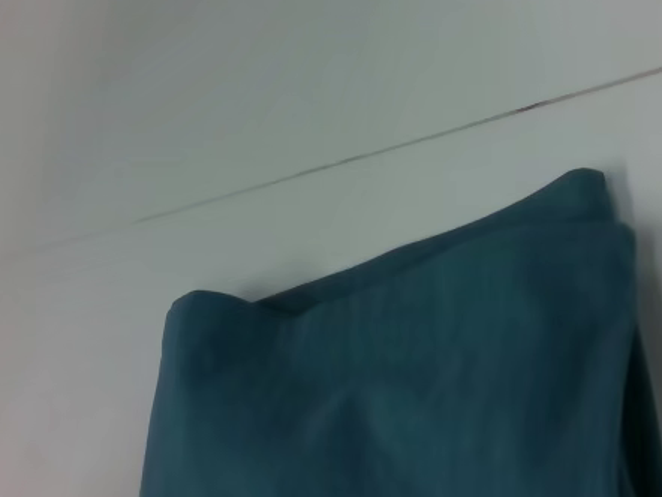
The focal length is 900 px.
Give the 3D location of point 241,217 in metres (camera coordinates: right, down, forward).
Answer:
(-0.052, -0.018, 0.527)

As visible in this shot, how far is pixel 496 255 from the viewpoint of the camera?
1.260ft

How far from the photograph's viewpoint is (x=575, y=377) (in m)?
0.321

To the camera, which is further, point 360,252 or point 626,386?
point 360,252

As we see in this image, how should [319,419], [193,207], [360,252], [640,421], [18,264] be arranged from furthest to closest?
[18,264], [193,207], [360,252], [319,419], [640,421]

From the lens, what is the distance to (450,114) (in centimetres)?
45.1

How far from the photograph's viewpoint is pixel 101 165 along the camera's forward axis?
0.668 m

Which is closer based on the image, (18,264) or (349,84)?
(349,84)

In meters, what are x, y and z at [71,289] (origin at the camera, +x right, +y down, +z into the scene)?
(-0.176, 0.028, 0.620)

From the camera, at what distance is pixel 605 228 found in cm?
35.7

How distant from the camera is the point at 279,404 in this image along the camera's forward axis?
0.402 meters

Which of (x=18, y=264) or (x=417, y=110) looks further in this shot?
(x=18, y=264)

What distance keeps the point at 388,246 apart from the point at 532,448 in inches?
5.85

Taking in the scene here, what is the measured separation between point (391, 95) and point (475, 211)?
0.340ft

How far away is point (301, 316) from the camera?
1.479 ft

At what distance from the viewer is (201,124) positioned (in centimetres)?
59.9

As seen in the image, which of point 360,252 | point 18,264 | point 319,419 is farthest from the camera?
point 18,264

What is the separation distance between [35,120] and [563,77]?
514mm

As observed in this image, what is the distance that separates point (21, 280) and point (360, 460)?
39.3 centimetres

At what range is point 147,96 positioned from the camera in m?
0.666

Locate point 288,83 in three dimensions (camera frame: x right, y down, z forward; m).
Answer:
(-0.026, -0.102, 0.555)

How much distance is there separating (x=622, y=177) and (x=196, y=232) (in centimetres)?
27.0

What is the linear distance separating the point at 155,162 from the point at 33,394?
170 millimetres
